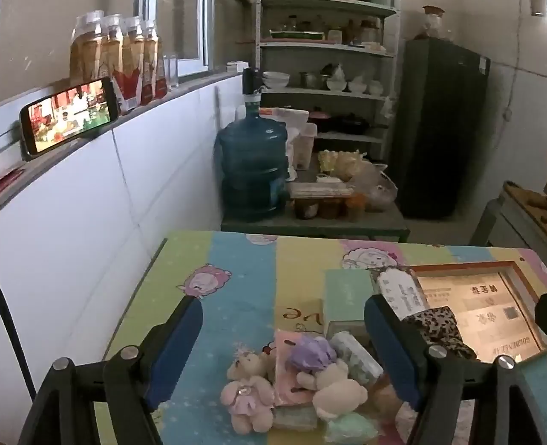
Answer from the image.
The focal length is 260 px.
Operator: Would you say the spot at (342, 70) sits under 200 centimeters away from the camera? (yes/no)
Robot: yes
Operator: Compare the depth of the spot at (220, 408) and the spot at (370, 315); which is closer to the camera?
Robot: the spot at (370, 315)
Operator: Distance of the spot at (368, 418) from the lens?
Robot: 20.2 centimeters
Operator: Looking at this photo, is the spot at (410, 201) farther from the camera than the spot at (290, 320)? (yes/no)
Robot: yes
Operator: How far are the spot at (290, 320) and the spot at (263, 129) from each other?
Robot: 74.6 centimeters
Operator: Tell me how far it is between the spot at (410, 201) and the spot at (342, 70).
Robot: 112.9 centimeters
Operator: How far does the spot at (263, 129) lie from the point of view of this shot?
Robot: 92.4 centimeters
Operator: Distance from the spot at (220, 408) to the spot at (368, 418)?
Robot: 17.0 centimeters
